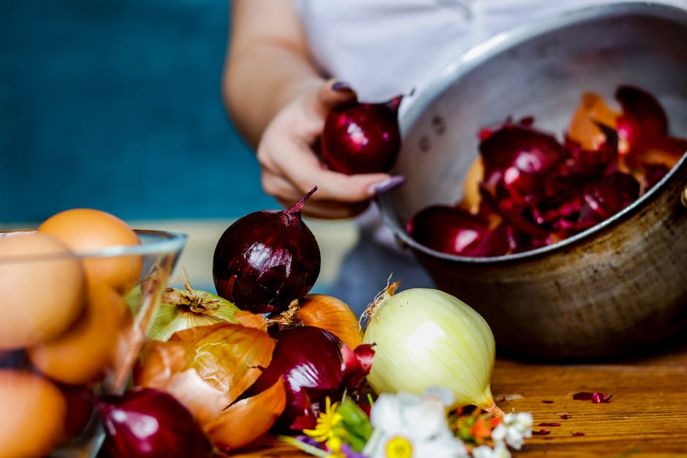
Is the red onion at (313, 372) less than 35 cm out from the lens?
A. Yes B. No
B
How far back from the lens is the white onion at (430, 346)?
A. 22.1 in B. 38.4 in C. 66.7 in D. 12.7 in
A
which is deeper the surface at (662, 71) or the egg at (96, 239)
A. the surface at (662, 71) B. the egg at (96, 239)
A
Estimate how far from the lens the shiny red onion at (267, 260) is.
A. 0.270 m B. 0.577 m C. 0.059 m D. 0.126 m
B
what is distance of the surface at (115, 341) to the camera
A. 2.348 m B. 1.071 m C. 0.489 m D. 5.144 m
C
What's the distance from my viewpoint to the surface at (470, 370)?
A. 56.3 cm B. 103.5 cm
A
